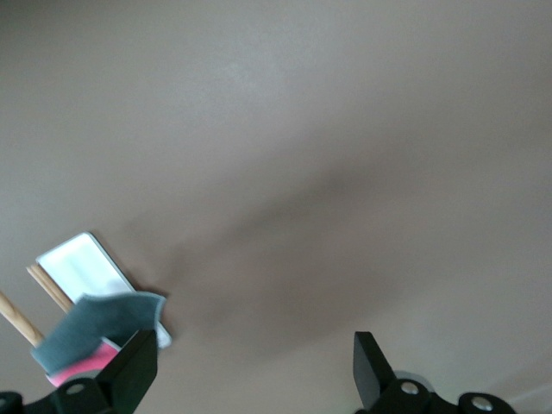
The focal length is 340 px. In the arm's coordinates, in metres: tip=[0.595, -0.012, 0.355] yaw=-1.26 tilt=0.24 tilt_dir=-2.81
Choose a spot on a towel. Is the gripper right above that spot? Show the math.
Towel: at (97, 326)
Going straight down, the gripper lands at: (269, 174)
Gap right in the image ≈ -0.256 m
Gap up in the image ≈ -0.198 m
Image right, in the arm's axes = (cos(yaw), sin(yaw)) = (cos(-1.26), sin(-1.26)) = (0.306, -0.952)
Image up, in the arm's axes = (-sin(yaw), cos(yaw)) = (0.952, 0.306)
Move = gap right · image right + gap up · image up = -0.256 · (0.306, -0.952) + (-0.198) · (0.952, 0.306) = (-0.267, 0.183) m
Goal = tip + move = (0.595, -0.012) + (-0.267, 0.183) = (0.328, 0.171) m
Length of the move = √((-0.267)² + 0.183²) = 0.324 m
Lined up (within 0.02 m)? 0.324 ≥ 0.02, so no
